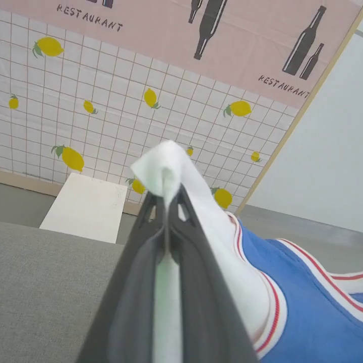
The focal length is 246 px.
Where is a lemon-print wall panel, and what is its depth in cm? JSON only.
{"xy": [37, 101], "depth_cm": 75.7}
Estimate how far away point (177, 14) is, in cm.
63.0
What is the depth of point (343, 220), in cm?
129.0
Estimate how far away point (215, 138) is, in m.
0.826
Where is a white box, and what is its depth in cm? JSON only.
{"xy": [84, 207], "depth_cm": 79.7}
